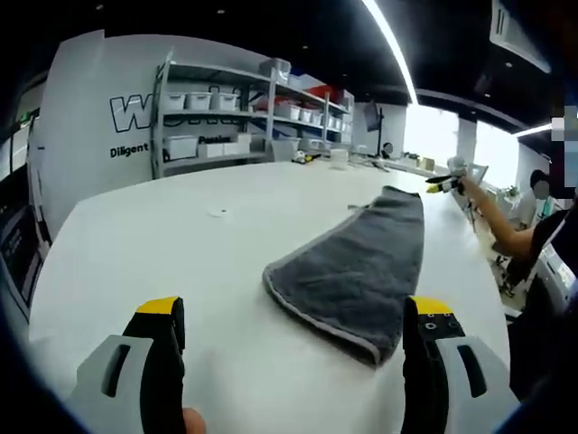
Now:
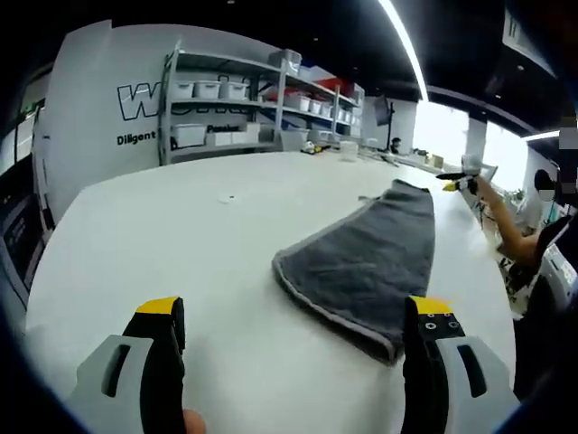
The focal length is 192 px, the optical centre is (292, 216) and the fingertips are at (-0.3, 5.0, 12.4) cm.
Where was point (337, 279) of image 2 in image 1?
[325, 289]
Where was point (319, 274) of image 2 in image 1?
[307, 285]
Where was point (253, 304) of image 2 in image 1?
[246, 315]
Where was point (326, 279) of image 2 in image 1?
[314, 290]
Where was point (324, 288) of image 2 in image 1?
[312, 298]
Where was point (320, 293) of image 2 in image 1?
[308, 303]
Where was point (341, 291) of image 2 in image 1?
[329, 300]
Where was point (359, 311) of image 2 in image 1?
[345, 318]
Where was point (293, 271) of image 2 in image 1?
[282, 283]
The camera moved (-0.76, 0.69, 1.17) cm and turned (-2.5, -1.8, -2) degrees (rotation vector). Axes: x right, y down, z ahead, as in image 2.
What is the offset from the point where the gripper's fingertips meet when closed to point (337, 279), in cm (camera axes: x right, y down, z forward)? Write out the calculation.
In image 1: (325, 289)
Lens distortion: small
Without the rotation = (325, 289) rotated by (2.5, 1.8, 2) degrees = (328, 281)
Parallax in x = 328 − 337 = -9 px, too small to triangulate
Depth ≈ 19.2 cm
Right of the camera ≈ 4.7 cm
Down from the camera ≈ 6.7 cm
Offset = (right, down, depth) − fingertips = (4.7, 6.7, 19.2) − (-0.3, 5.0, 12.4) = (5.0, 1.7, 6.8) cm
Is that point where the fingertips would close? no
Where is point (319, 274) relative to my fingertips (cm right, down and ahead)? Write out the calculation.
In image 1: (307, 285)
Lens distortion: small
Without the rotation = (307, 285) rotated by (2.5, 1.8, 2) degrees = (311, 276)
Parallax in x = 311 − 319 = -8 px, too small to triangulate
Depth ≈ 19.9 cm
Right of the camera ≈ 2.8 cm
Down from the camera ≈ 6.2 cm
Offset = (right, down, depth) − fingertips = (2.8, 6.2, 19.9) − (-0.3, 5.0, 12.4) = (3.1, 1.2, 7.5) cm
Is that point where the fingertips would close? no
